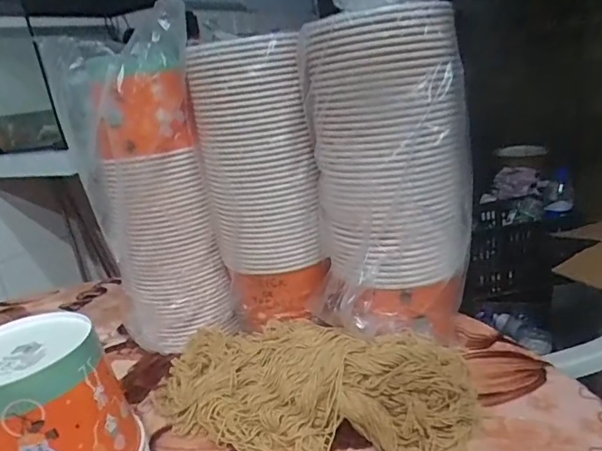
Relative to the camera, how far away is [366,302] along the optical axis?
575 mm

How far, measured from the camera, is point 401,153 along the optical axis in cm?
52.8

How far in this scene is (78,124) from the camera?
25.94 inches

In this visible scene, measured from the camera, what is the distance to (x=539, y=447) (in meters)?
0.482

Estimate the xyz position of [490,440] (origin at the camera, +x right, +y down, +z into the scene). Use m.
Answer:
(0.193, 0.219, 0.497)

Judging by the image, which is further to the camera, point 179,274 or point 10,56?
point 10,56

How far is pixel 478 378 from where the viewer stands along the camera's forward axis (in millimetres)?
589

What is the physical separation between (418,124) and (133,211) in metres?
0.393

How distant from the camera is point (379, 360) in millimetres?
505

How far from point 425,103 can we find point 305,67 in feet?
0.460

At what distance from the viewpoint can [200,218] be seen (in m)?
0.696

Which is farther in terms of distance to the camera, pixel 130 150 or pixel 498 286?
pixel 498 286

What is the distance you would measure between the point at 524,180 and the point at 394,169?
2.058m

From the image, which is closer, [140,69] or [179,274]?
[140,69]

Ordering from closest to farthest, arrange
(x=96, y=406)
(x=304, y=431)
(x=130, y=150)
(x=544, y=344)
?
(x=96, y=406) → (x=304, y=431) → (x=130, y=150) → (x=544, y=344)

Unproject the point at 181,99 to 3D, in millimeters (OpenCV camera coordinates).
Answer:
(-155, -164, 644)

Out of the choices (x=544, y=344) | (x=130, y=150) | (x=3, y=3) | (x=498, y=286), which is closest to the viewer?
(x=130, y=150)

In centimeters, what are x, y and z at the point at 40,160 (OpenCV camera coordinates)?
(-65.3, -16.2, 123.6)

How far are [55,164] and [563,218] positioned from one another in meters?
1.567

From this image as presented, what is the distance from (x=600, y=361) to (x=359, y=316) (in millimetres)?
559

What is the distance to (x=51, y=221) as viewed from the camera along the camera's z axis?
1.419 meters

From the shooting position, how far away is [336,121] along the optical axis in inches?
21.86

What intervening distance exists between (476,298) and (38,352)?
160.8 cm
